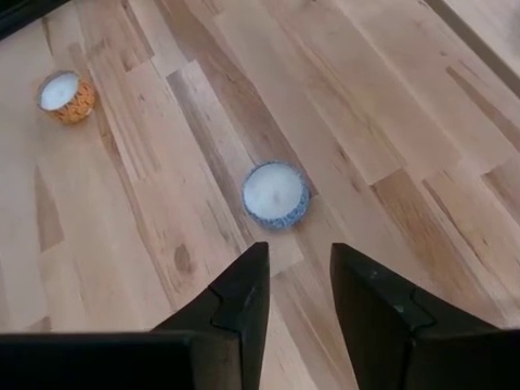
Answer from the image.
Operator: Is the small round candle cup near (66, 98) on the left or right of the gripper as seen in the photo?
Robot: left
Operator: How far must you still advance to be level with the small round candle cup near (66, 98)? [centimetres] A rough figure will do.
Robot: 33 centimetres
